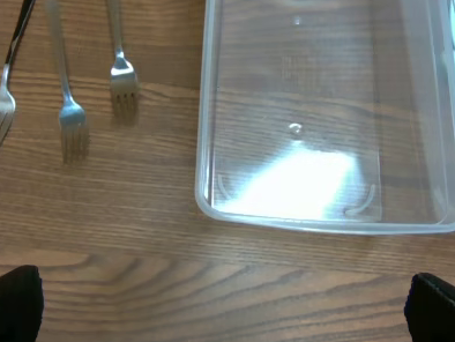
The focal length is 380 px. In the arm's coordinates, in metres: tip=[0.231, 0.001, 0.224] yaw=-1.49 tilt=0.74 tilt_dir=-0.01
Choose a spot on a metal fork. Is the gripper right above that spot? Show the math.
Metal fork: pixel (124, 77)
Where the gripper would land: (201, 266)
Gap right in the image ~ -0.077 m
Gap up in the image ~ 0.171 m
Image right, in the arm's axes = (cos(yaw), sin(yaw)) = (cos(-1.49), sin(-1.49)) = (0.081, -0.997)
Image up, in the arm's axes = (-sin(yaw), cos(yaw)) = (0.997, 0.081)
Move = gap right * image right + gap up * image up = -0.077 * (0.081, -0.997) + 0.171 * (0.997, 0.081) = (0.164, 0.091) m
Target = tip + move = (0.231, 0.001) + (0.164, 0.091) = (0.395, 0.092) m
Length of the move = sqrt(0.164**2 + 0.091**2) = 0.188 m
Lined up (within 0.02 m)? 0.188 >= 0.02, so no
